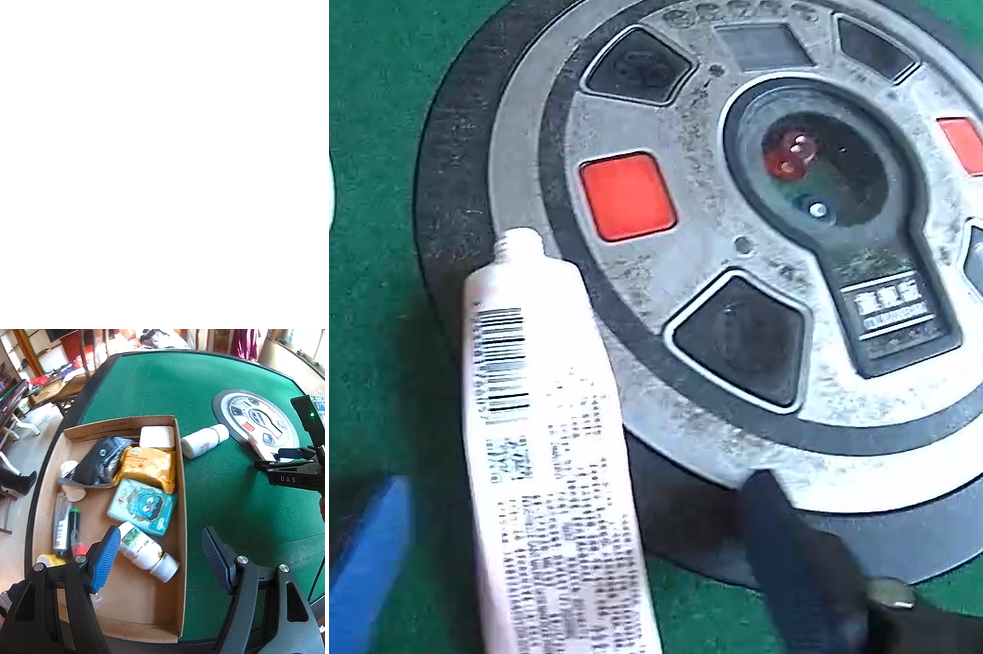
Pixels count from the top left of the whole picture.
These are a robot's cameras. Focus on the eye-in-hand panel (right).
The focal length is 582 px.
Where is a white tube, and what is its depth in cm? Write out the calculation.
Pixel: (551, 488)
Edge pixels: (469, 483), (626, 455)
Size in pixels = sqrt((626 - 469)**2 + (483 - 455)**2) = 159 px
Actual size ~ 3.1 cm
Depth = focal length * actual size / size in pixels = 582 * 3.1 / 159 = 11.3 cm
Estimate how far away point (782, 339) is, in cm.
13.0
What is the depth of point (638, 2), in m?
0.173
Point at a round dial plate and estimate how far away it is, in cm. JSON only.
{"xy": [768, 271], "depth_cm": 13.7}
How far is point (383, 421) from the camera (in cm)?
12.4
